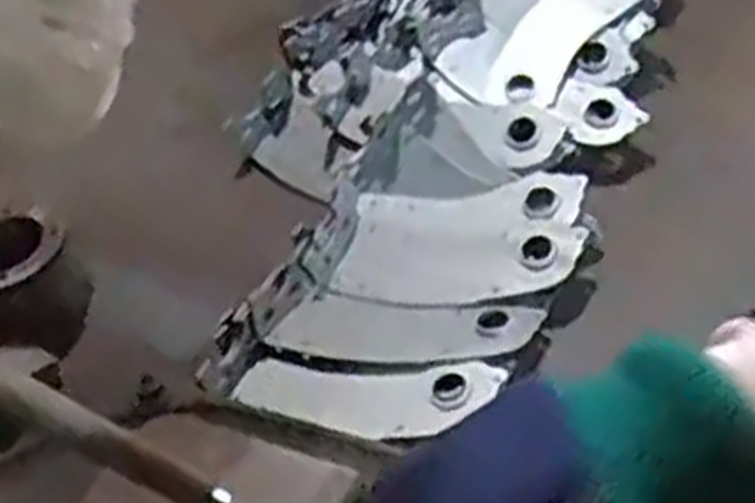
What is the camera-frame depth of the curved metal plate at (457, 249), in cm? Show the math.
Opposite edges: (330, 263), (589, 233)
Real size across the line of sight ≈ 18.0 cm
Apparent size = √((589 − 330)² + (263 − 233)²) = 261 px
Focal length ≈ 1180 px
Depth = focal length × real size ÷ apparent size = 1180 × 18.0 ÷ 261 = 81.4 cm
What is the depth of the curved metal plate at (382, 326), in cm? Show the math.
Opposite edges: (252, 316), (541, 330)
Real size across the line of sight ≈ 19.1 cm
Apparent size = √((541 − 252)² + (330 − 316)²) = 289 px
Depth = focal length × real size ÷ apparent size = 1180 × 19.1 ÷ 289 = 78.0 cm
